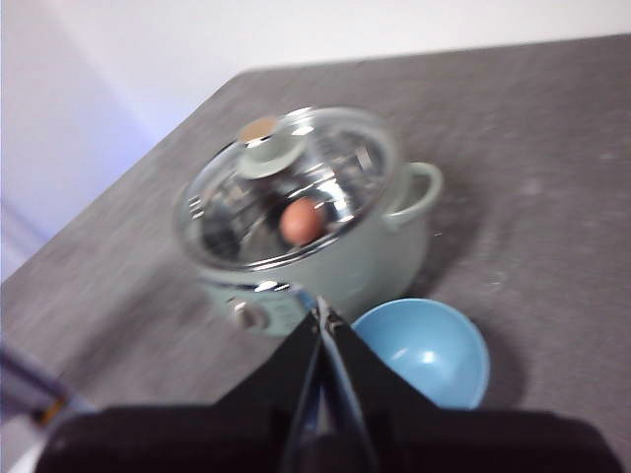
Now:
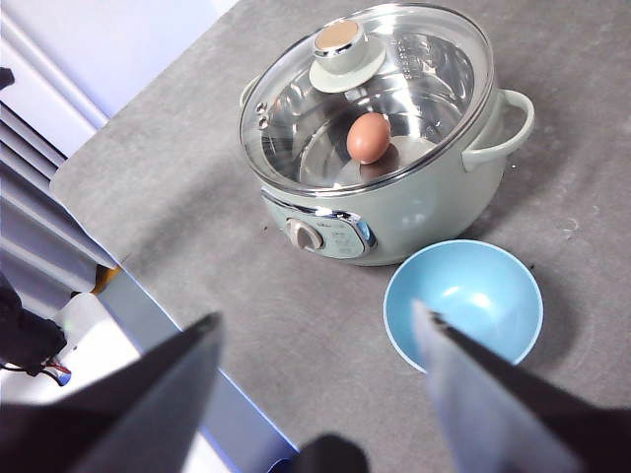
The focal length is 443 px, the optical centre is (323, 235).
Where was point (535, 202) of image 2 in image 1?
[463, 262]
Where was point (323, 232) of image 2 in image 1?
[266, 307]
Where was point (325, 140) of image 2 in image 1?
[263, 230]
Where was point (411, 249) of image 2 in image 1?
[354, 315]
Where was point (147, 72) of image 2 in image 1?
[87, 202]
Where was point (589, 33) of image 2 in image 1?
[481, 122]
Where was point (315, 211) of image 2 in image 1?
[255, 288]
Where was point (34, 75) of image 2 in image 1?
out of view
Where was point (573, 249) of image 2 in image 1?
[504, 299]
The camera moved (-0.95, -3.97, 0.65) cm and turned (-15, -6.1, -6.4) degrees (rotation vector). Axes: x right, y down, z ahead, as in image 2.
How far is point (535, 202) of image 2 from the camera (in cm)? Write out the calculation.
In image 1: (463, 262)
Lens distortion: small
Without the rotation = (463, 262) rotated by (15, 6.1, 6.4) degrees = (522, 163)
Parallax in y = 163 - 202 = -39 px
Pixels from centre = 163 - 235 = -72 px
Depth = (focal length * move down - pixels from centre * move ahead) / parallax = (443 * (-3.97) - (-72) * 0.65) / (-39) = (-1758.71 - (-46.8)) / (-39) = -1711.91 / (-39) = 43.9 cm
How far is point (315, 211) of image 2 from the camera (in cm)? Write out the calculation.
In image 1: (255, 288)
Lens distortion: small
Without the rotation = (255, 288) rotated by (15, 6.1, 6.4) degrees = (304, 166)
Parallax in y = 166 - 211 = -45 px
Pixels from centre = 166 - 235 = -69 px
Depth = (focal length * move down - pixels from centre * move ahead) / parallax = (443 * (-3.97) - (-69) * 0.65) / (-45) = (-1758.71 - (-44.85)) / (-45) = -1713.86 / (-45) = 38.1 cm
